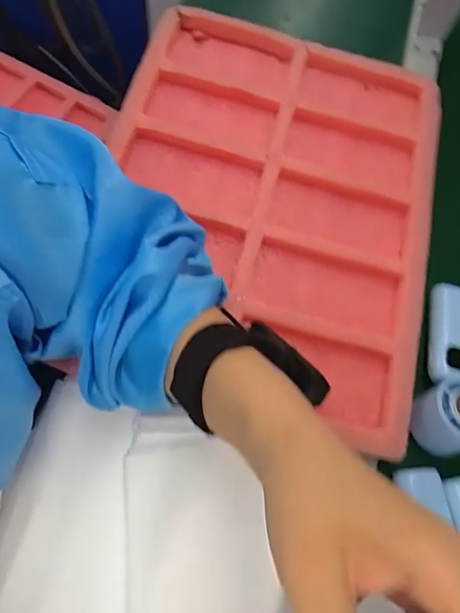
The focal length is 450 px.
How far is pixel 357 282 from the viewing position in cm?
44.2

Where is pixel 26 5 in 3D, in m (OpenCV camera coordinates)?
(-0.358, -0.529, 0.764)

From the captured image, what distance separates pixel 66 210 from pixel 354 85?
15.56 inches

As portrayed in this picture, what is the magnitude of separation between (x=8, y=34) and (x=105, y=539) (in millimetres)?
894

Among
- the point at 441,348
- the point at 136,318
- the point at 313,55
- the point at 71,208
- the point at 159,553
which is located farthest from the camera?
the point at 313,55

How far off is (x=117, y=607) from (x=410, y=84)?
57.8cm

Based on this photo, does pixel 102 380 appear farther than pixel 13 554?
No

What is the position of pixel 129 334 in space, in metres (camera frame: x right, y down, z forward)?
(-0.066, 0.017, 0.296)

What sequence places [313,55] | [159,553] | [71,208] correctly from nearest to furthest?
[71,208] < [159,553] < [313,55]

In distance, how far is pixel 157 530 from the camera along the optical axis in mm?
360

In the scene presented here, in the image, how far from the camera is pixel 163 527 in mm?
360

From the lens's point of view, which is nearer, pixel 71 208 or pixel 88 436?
pixel 71 208

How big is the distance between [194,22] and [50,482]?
1.604ft

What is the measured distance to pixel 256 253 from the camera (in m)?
0.433

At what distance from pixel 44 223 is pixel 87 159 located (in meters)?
0.070

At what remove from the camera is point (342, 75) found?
495 millimetres

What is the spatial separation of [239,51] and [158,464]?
45.1 cm

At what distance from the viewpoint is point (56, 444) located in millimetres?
377

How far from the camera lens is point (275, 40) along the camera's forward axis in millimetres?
495

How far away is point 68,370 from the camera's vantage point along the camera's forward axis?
0.375 m

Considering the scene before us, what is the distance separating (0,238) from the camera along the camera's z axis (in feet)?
0.714

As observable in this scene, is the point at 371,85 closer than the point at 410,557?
No

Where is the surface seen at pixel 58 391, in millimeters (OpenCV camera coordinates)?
(-145, 71, 385)
